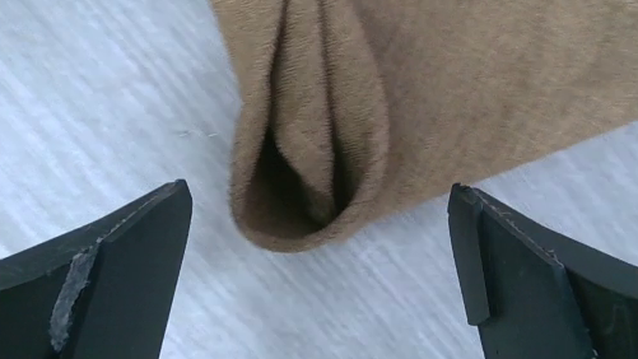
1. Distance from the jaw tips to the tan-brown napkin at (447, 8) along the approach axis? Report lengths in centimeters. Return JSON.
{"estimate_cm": 8.2}
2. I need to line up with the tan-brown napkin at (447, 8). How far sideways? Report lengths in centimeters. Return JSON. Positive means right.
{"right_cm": 4.8}
